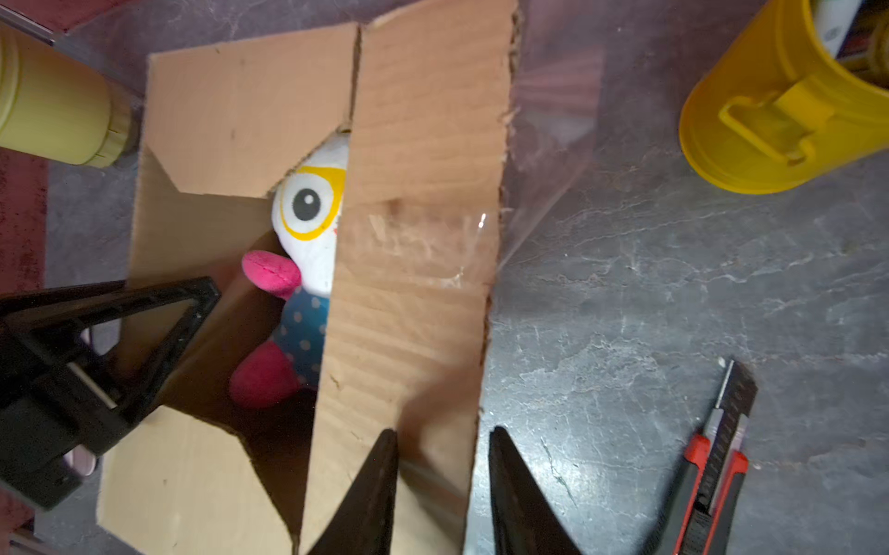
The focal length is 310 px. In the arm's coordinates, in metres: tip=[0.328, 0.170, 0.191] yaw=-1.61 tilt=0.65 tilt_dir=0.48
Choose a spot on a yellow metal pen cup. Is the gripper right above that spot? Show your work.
Yellow metal pen cup: at (782, 116)
Spot straight below the gripper: (435, 448)
Offset right in the picture ≈ 0.134 m
Offset up in the picture ≈ 0.117 m
Picture right, in the arm's axes = (cos(yaw), sin(yaw)) = (cos(-1.61), sin(-1.61)) = (-0.039, -0.999)
Picture up, in the arm's axes = (-sin(yaw), cos(yaw)) = (0.999, -0.039)
Move = offset right × picture right + offset up × picture up = 0.134 × (-0.039, -0.999) + 0.117 × (0.999, -0.039) = (0.112, -0.138) m
Target = tip + move = (0.328, 0.170) + (0.112, -0.138) = (0.440, 0.032) m
Length of the move = √(0.112² + (-0.138)²) = 0.178 m
Lined up (within 0.02 m)? 0.178 ≥ 0.02, so no
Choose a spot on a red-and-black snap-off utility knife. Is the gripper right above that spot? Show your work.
Red-and-black snap-off utility knife: at (696, 519)
Spot straight below the gripper: (435, 448)
Offset right in the picture ≈ 0.118 m
Offset up in the picture ≈ -0.092 m
Picture right, in the arm's axes = (cos(yaw), sin(yaw)) = (cos(-1.61), sin(-1.61)) = (-0.039, -0.999)
Picture up, in the arm's axes = (-sin(yaw), cos(yaw)) = (0.999, -0.039)
Move = offset right × picture right + offset up × picture up = 0.118 × (-0.039, -0.999) + (-0.092) × (0.999, -0.039) = (-0.097, -0.114) m
Target = tip + move = (0.328, 0.170) + (-0.097, -0.114) = (0.231, 0.056) m
Length of the move = √((-0.097)² + (-0.114)²) = 0.150 m
Lined up (within 0.02 m)? 0.150 ≥ 0.02, so no
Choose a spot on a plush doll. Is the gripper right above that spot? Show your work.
Plush doll: at (282, 366)
Spot straight below the gripper: (435, 448)
Offset right in the picture ≈ -0.150 m
Offset up in the picture ≈ -0.004 m
Picture right, in the arm's axes = (cos(yaw), sin(yaw)) = (cos(-1.61), sin(-1.61)) = (-0.039, -0.999)
Picture up, in the arm's axes = (-sin(yaw), cos(yaw)) = (0.999, -0.039)
Move = offset right × picture right + offset up × picture up = -0.150 × (-0.039, -0.999) + (-0.004) × (0.999, -0.039) = (0.002, 0.150) m
Target = tip + move = (0.328, 0.170) + (0.002, 0.150) = (0.330, 0.320) m
Length of the move = √(0.002² + 0.150²) = 0.150 m
Lined up (within 0.02 m)? 0.150 ≥ 0.02, so no
